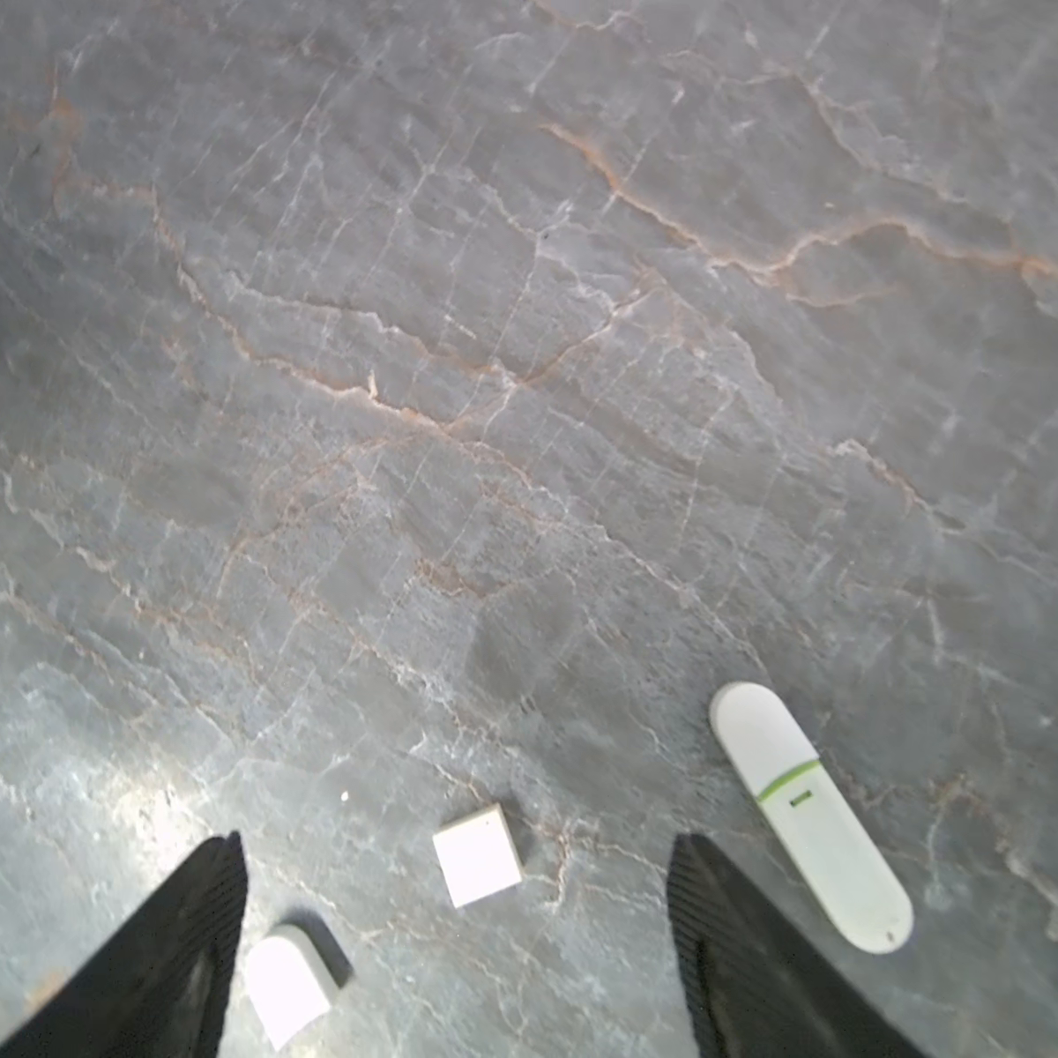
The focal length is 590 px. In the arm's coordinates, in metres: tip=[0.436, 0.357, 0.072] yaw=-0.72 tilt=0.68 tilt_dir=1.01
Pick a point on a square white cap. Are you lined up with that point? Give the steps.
Square white cap: at (477, 854)
Where the gripper would land if lowered vertically: (488, 785)
Gap right in the picture ≈ -0.002 m
Gap up in the picture ≈ -0.014 m
Picture right, in the arm's axes = (cos(yaw), sin(yaw)) = (cos(-0.72), sin(-0.72)) = (0.752, -0.659)
Picture up, in the arm's axes = (-sin(yaw), cos(yaw)) = (0.659, 0.752)
Move = gap right × picture right + gap up × picture up = -0.002 × (0.752, -0.659) + (-0.014) × (0.659, 0.752) = (-0.011, -0.009) m
New position = tip + move = (0.436, 0.357) + (-0.011, -0.009) = (0.425, 0.348) m
Distance to move = √((-0.011)² + (-0.009)²) = 0.014 m
Lined up (within 0.02 m)? 0.014 < 0.02, so yes
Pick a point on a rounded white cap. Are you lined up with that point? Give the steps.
Rounded white cap: at (286, 988)
Where the gripper would land if lowered vertically: (488, 785)
Gap right in the picture ≈ -0.049 m
Gap up in the picture ≈ -0.044 m
Picture right, in the arm's axes = (cos(yaw), sin(yaw)) = (cos(-0.72), sin(-0.72)) = (0.752, -0.659)
Picture up, in the arm's axes = (-sin(yaw), cos(yaw)) = (0.659, 0.752)
Move = gap right × picture right + gap up × picture up = -0.049 × (0.752, -0.659) + (-0.044) × (0.659, 0.752) = (-0.066, -0.001) m
New position = tip + move = (0.436, 0.357) + (-0.066, -0.001) = (0.370, 0.356) m
Distance to move = √((-0.066)² + (-0.001)²) = 0.066 m
Lined up (within 0.02 m)? 0.066 ≥ 0.02, so no
